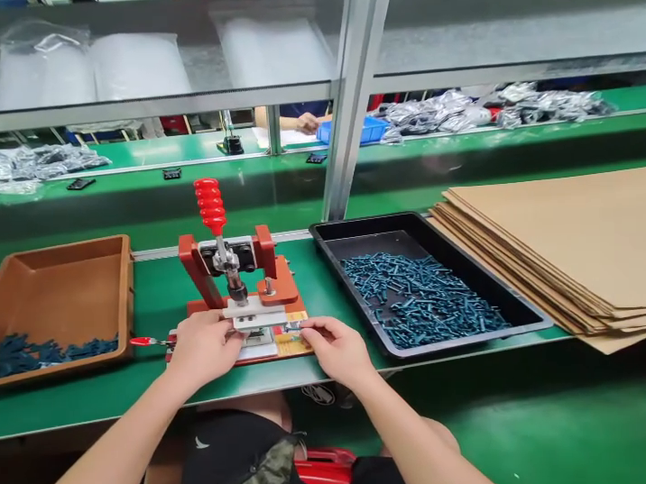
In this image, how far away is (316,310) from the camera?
570 millimetres

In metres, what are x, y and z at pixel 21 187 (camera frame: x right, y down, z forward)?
(-1.024, -0.258, 0.836)

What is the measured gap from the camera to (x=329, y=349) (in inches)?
14.40

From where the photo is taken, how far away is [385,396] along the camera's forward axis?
33.2 centimetres

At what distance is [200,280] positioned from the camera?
344 mm

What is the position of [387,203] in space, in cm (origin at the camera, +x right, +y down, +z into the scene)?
(16.4, -13.0, 83.1)

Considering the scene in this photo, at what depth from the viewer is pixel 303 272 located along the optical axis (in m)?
0.608

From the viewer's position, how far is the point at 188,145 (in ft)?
11.200

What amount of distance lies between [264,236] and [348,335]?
0.697ft

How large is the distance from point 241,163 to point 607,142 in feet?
4.321

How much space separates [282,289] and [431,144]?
1.349 metres

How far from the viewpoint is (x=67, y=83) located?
15.53 inches

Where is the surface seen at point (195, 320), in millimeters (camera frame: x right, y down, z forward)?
(-179, 145, 358)

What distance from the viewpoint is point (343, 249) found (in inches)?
25.63

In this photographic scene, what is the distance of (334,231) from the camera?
0.707 meters
